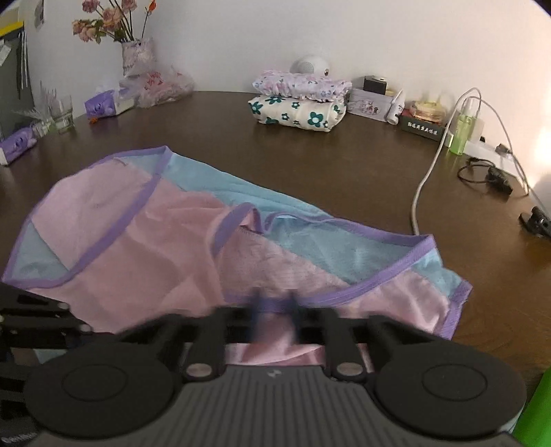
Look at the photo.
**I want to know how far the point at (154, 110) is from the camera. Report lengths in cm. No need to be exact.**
59

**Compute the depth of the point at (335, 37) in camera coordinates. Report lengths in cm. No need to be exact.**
50

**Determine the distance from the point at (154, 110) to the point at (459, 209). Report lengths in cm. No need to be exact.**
73

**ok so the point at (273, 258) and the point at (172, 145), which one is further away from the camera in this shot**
point at (172, 145)

